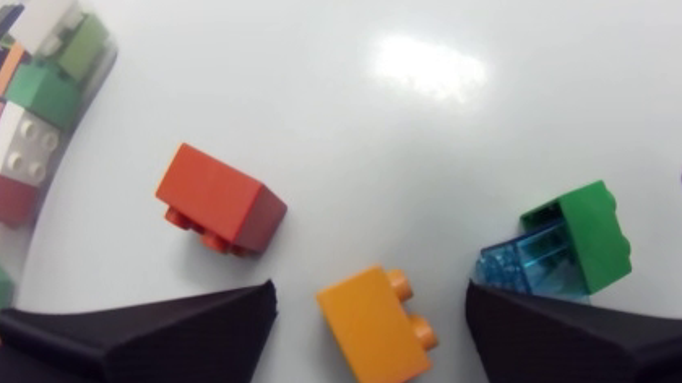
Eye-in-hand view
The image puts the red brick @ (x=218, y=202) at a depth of 100mm.
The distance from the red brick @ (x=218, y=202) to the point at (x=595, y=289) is 112mm.
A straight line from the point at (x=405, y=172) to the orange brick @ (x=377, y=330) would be 61mm long.
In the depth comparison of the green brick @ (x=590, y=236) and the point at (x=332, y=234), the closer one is the green brick @ (x=590, y=236).
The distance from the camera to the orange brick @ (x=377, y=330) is 87mm.
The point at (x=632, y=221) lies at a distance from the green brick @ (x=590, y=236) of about 56mm.
